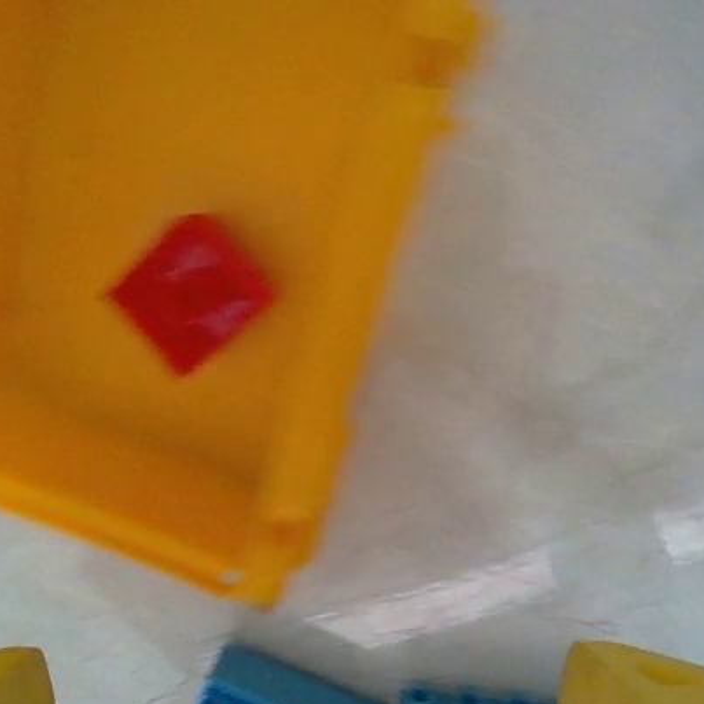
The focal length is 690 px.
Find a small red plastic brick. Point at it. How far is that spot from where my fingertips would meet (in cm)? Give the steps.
Where the fingertips would meet: at (303, 680), depth ≈ 9.3 cm
Small red plastic brick: at (198, 289), depth ≈ 18.3 cm
Forward = object depth − fingertip depth = 18.3 − 9.3 = 9.0 cm
Right of the fingertips ≈ -2.7 cm
Down from the fingertips ≈ -7.0 cm
Straight-line distance = √(forward² + right² + down²) = √(9.0² + (-2.7)² + (-7.0)²) = 11.7 cm
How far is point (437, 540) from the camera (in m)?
0.215
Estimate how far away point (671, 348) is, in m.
0.183
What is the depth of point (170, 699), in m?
0.260
